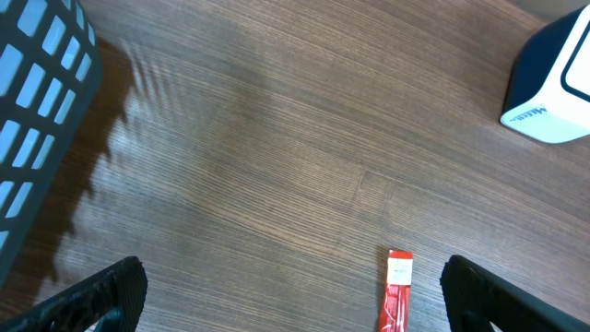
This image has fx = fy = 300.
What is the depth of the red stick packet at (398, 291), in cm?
32.5
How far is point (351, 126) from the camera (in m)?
0.322
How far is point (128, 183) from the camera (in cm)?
27.5
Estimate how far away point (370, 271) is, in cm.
30.6
